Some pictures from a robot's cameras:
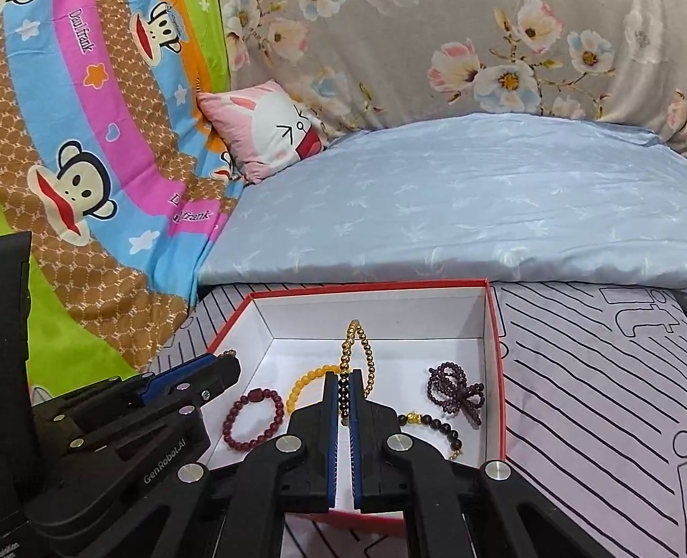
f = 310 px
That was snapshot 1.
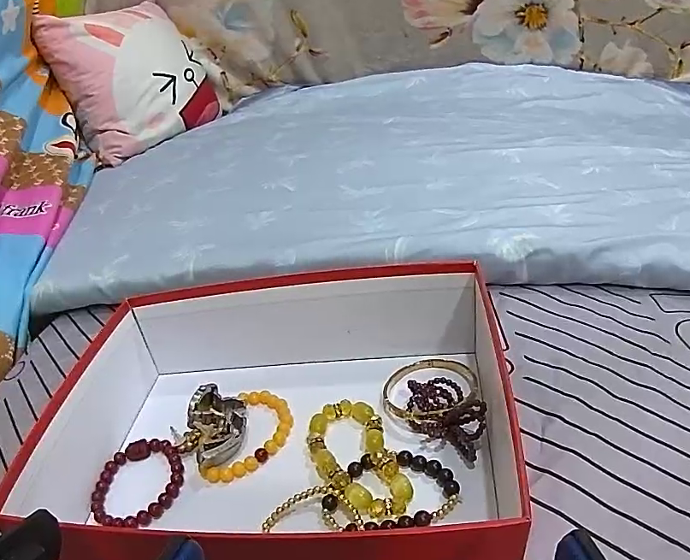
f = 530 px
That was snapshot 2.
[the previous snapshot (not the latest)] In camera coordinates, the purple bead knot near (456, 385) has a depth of 22.4 cm.
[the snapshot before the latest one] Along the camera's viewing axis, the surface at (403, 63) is 82.2 cm out.
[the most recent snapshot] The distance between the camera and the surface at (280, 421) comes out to 29.3 cm.
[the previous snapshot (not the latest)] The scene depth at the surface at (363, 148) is 88.6 cm.
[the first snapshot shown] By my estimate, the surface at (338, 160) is 81.9 cm from the camera.
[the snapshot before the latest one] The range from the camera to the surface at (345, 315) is 29.2 cm.
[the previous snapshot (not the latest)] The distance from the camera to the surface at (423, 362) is 26.1 cm.
